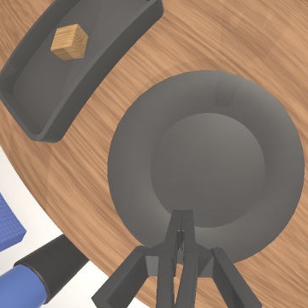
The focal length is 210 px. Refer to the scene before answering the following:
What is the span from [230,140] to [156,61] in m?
0.143

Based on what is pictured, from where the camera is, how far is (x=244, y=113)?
9.00 inches

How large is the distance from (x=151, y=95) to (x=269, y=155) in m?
0.163

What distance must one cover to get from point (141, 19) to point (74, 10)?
0.153 metres

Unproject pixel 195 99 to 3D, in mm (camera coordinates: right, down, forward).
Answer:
(48, -66, 238)

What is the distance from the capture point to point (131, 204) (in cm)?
24.7

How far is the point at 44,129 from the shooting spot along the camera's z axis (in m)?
0.239

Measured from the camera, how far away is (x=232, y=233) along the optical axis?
0.751ft

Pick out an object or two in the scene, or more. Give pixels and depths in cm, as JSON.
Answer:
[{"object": "tray", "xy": [52, 76], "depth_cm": 28.3}, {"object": "plate", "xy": [207, 163], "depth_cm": 24.0}, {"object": "cube", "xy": [69, 42], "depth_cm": 23.8}]

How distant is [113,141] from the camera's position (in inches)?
9.83

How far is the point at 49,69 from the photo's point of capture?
11.22 inches

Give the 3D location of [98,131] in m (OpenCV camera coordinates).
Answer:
(-0.075, -0.028, 0.269)

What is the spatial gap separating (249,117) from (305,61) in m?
0.136

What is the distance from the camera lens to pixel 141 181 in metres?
0.250

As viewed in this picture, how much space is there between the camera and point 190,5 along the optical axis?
251 mm
